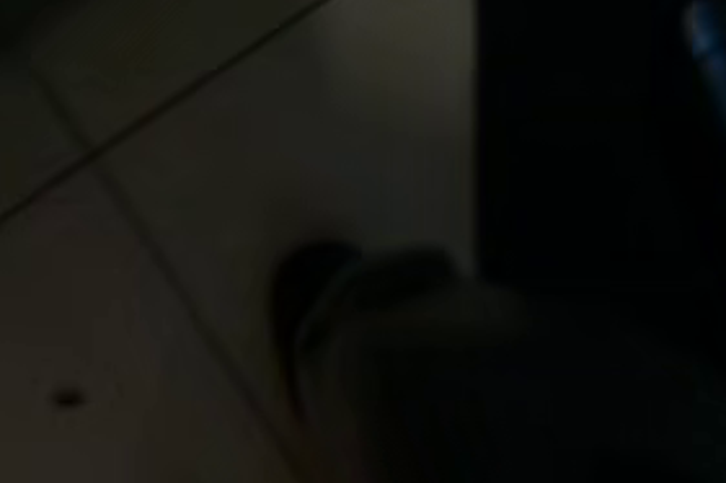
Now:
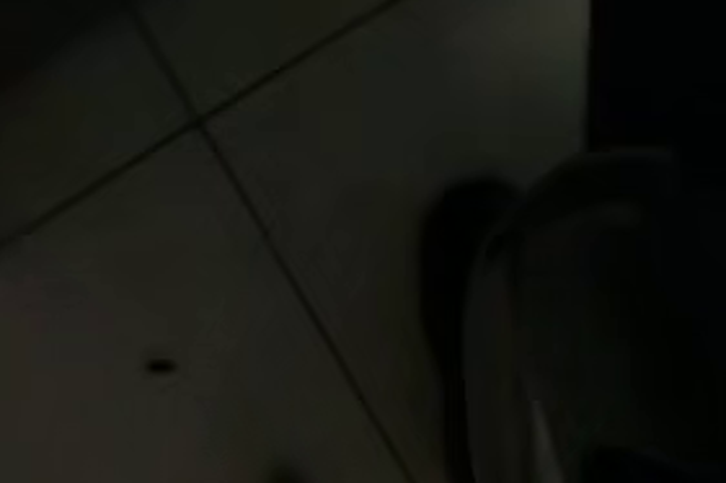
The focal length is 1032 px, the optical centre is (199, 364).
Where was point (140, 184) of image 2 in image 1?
[37, 222]
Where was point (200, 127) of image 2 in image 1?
[93, 164]
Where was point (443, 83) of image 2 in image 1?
[333, 112]
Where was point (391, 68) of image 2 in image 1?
[280, 99]
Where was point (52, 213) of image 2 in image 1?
out of view
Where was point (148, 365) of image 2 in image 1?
[57, 399]
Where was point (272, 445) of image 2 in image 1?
[182, 473]
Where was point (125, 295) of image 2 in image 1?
[28, 332]
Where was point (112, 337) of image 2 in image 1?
[18, 373]
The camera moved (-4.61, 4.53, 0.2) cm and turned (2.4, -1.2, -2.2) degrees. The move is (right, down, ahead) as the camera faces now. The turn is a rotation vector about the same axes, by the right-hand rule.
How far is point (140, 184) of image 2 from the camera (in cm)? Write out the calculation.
Same point in image 1: (37, 222)
Lens distortion: small
Without the rotation = (37, 222) rotated by (-2.4, 1.2, 2.2) degrees = (65, 261)
Disparity in y = 261 - 184 = 77 px
Pixels from centre = 261 - 364 = -103 px
Depth = (focal length * move down - pixels from centre * move ahead) / disparity = (1032 * 4.53 - (-103) * 0.2) / 77 = (4674.96 - (-20.6)) / 77 = 4695.56 / 77 = 61.0 cm
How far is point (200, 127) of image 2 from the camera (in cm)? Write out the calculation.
Same point in image 1: (93, 164)
Lens distortion: small
Without the rotation = (93, 164) rotated by (-2.4, 1.2, 2.2) degrees = (122, 205)
Disparity in x = 122 - 200 = -78 px
Pixels from centre = 122 - 199 = -77 px
Depth = (focal length * move right - pixels from centre * move ahead) / disparity = (1032 * (-4.61) - (-77) * 0.2) / (-78) = (-4757.52 - (-15.4)) / (-78) = -4742.12 / (-78) = 60.8 cm
